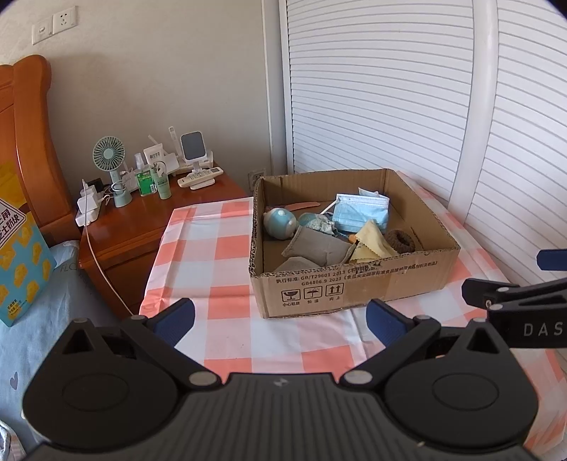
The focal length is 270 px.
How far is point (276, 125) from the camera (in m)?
1.03
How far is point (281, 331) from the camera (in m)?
0.30
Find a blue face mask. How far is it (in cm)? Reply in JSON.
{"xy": [353, 210], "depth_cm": 40.4}
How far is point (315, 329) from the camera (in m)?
0.30
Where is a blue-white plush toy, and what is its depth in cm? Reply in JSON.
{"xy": [280, 223], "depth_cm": 38.1}
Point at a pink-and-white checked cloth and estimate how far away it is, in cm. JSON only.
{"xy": [201, 261], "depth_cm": 40.1}
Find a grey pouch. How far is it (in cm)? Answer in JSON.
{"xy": [321, 248], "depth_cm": 35.3}
